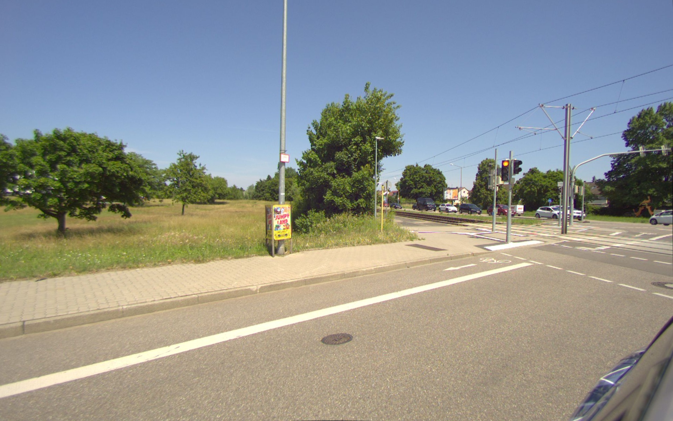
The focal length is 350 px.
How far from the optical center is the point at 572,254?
423 inches

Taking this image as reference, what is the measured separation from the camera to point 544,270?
319 inches

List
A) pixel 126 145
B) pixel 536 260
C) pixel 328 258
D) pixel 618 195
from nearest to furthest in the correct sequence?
pixel 328 258, pixel 536 260, pixel 126 145, pixel 618 195

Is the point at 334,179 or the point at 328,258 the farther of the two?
the point at 334,179

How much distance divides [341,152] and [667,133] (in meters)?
70.5

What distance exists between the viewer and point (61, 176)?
767 inches

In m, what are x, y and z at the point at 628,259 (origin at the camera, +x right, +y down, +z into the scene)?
(8.47, 1.46, 9.95)

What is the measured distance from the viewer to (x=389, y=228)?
46.7ft

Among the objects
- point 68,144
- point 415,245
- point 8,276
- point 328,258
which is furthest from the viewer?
point 68,144

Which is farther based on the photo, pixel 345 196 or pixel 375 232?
pixel 345 196

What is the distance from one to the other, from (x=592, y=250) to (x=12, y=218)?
66.0 m

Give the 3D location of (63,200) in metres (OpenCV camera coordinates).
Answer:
(-15.63, -0.34, 20.26)

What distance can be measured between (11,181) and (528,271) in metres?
25.6

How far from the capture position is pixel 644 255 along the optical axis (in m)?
10.7

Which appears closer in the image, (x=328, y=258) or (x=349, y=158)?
(x=328, y=258)

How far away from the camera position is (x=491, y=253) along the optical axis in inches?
427

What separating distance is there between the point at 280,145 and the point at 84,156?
17090mm

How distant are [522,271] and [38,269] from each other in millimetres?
9779

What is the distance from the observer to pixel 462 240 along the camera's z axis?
1332 cm

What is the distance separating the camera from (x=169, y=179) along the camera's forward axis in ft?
144

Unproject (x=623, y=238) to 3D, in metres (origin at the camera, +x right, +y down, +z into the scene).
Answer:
(14.52, 1.51, 17.32)

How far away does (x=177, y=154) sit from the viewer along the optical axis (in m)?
44.2

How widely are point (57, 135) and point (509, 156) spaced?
23.6m
